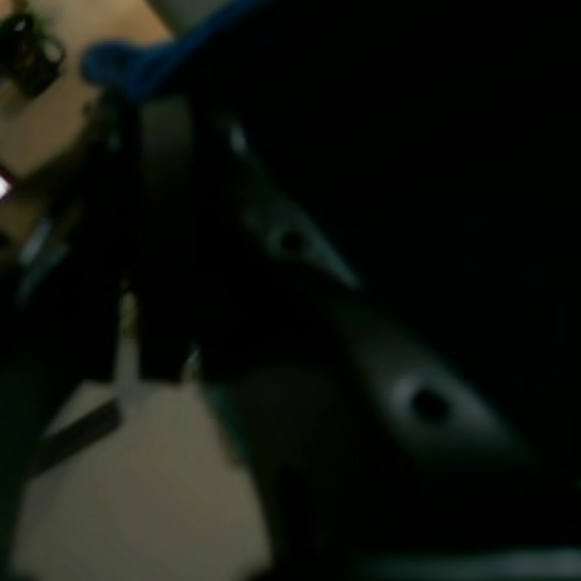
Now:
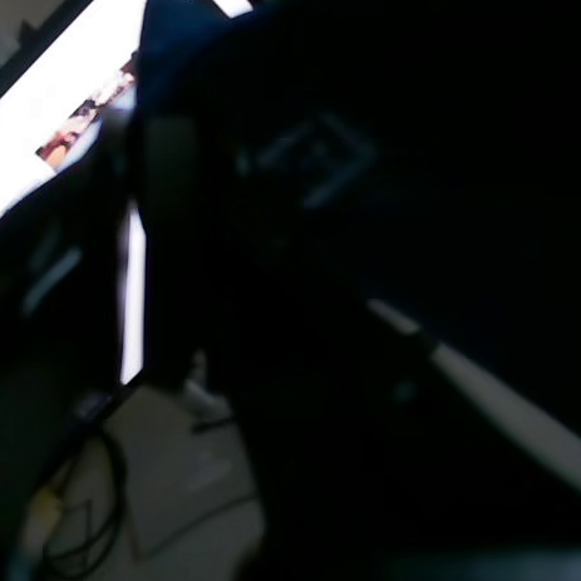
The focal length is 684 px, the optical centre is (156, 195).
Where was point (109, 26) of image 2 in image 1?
out of view
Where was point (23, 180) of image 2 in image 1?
out of view
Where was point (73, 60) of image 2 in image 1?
out of view
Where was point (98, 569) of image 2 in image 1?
out of view
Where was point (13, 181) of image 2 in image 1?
out of view
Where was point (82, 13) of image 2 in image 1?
out of view
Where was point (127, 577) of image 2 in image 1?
out of view
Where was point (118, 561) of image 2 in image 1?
out of view
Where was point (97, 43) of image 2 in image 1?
out of view
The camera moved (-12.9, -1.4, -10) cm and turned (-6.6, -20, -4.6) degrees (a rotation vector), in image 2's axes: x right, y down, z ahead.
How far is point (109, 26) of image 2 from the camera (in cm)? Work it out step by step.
Match in image 1: out of view, so can't triangulate
Estimated depth: about 63.1 cm
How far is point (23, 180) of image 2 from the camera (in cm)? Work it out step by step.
Match in image 1: out of view, so can't triangulate
Estimated depth: about 68.5 cm
